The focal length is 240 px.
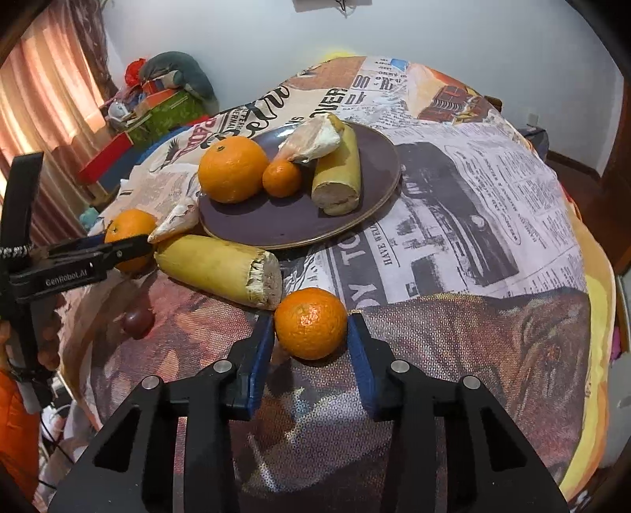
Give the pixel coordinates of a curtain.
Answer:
(43, 103)

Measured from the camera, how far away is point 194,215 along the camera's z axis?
0.178 metres

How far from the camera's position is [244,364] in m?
0.077

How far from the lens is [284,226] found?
0.190m

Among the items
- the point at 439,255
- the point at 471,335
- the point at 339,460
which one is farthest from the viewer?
the point at 439,255

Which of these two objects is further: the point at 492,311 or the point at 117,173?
the point at 117,173

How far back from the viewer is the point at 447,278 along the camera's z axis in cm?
13.2

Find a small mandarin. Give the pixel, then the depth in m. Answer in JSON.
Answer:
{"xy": [310, 322], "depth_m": 0.105}

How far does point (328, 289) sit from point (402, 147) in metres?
0.174

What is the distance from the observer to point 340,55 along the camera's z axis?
986mm

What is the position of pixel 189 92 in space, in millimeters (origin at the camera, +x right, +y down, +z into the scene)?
(-795, -1140, 1202)

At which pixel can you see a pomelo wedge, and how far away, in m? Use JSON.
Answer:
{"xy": [312, 140], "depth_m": 0.164}

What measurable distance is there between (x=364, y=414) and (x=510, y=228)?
179 mm

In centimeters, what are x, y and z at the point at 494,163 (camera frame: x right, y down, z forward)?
(19.8, -10.4, 18.7)

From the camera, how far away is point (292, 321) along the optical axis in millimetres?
108

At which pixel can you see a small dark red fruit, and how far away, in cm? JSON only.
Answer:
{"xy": [137, 322], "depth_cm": 14.2}

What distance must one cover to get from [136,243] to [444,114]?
42.5 cm

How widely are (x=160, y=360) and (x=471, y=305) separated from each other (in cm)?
20.0

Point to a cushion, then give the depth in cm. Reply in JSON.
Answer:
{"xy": [191, 70], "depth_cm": 107.0}

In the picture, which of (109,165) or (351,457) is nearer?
(351,457)

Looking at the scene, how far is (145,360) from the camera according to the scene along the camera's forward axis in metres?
0.134

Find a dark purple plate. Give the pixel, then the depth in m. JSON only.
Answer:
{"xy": [276, 225], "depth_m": 0.193}

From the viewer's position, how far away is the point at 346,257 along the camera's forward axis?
155 mm
